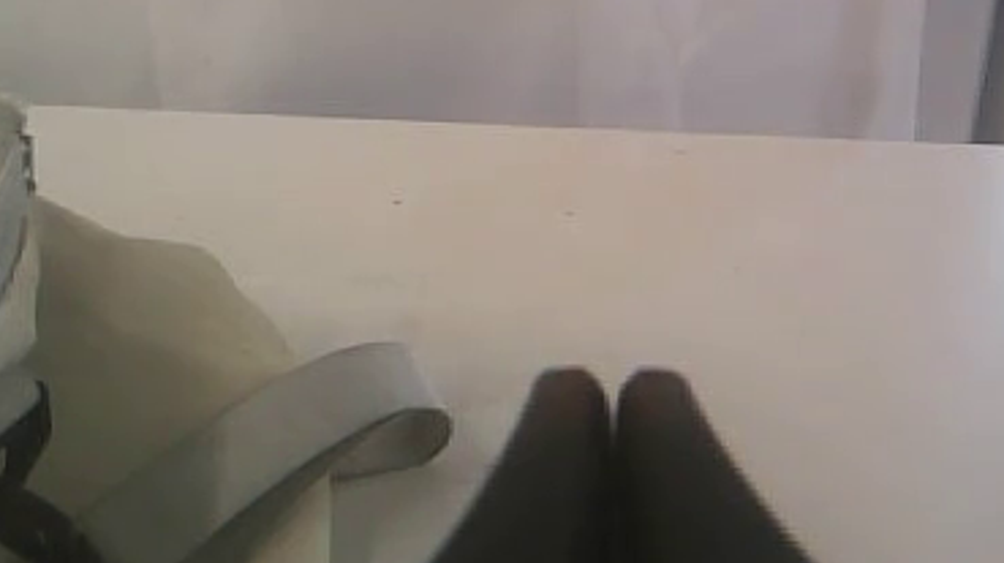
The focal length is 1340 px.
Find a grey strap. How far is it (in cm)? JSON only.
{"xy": [355, 412], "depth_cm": 43.8}
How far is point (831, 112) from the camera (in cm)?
83.3
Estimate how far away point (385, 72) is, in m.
0.792
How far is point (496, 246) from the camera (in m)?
0.634
